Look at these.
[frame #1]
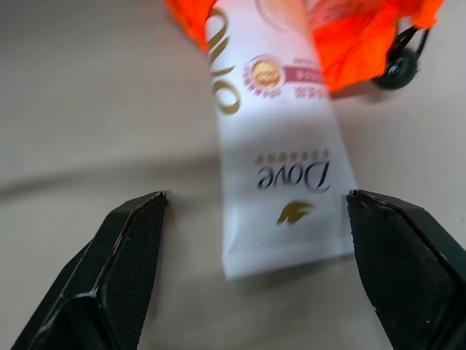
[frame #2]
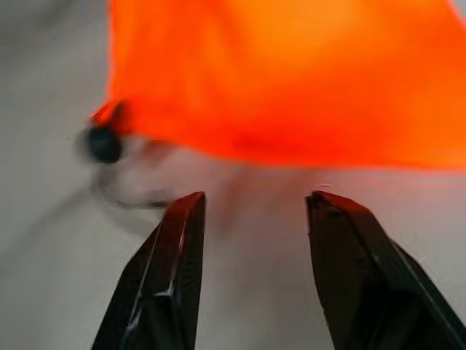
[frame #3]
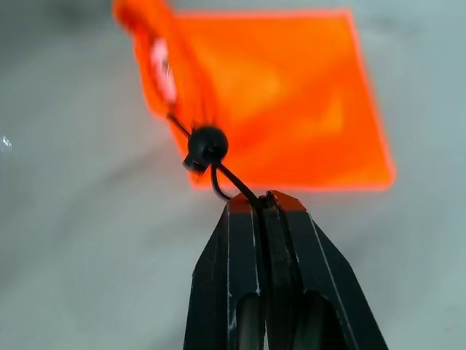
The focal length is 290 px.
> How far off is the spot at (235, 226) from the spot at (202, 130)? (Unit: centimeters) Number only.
4.7
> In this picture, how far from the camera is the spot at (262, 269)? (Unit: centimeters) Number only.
6.4
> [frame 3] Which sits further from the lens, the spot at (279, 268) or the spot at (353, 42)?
spot at (353, 42)
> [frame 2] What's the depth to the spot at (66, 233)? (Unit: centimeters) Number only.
13.4
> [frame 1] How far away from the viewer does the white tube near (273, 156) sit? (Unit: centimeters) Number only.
9.7
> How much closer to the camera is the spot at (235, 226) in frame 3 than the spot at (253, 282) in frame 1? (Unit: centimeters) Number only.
2.1
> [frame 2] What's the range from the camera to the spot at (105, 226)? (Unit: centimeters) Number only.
13.3
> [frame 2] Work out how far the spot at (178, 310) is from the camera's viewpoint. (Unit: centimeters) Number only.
6.2
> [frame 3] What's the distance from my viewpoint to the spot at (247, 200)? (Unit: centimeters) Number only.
8.4
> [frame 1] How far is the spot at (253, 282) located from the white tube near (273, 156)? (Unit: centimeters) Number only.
4.2
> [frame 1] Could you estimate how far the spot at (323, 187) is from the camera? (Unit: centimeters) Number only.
10.0
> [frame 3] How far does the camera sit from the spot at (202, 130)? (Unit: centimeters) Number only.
10.6
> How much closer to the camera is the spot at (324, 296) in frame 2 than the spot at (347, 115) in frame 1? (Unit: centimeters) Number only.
4.3
